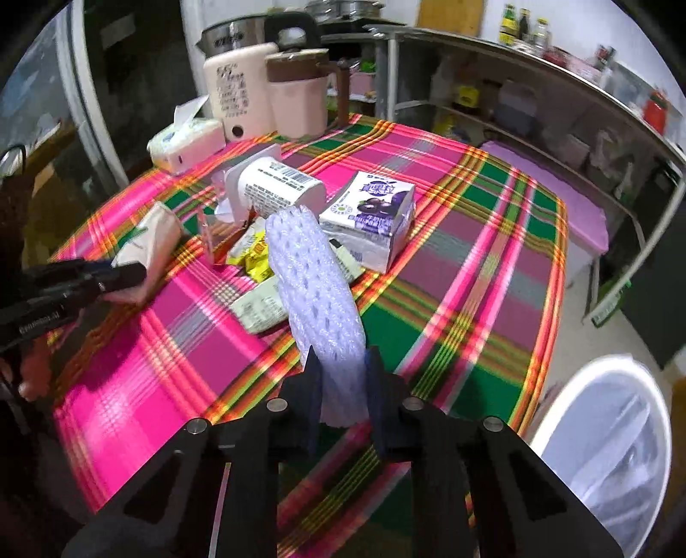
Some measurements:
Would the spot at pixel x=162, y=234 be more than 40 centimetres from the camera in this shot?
no
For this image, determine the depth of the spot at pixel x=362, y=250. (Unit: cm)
The spot at pixel x=362, y=250 sits about 17.4 centimetres away.
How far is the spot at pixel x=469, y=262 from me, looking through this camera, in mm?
Roughly 186 millimetres from the viewpoint.
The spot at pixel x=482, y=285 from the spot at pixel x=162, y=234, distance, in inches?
Close to 10.2 inches.
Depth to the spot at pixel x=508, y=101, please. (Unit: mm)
I'd say 645 millimetres.
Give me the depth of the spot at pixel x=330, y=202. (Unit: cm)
Roughly 17.6 centimetres.
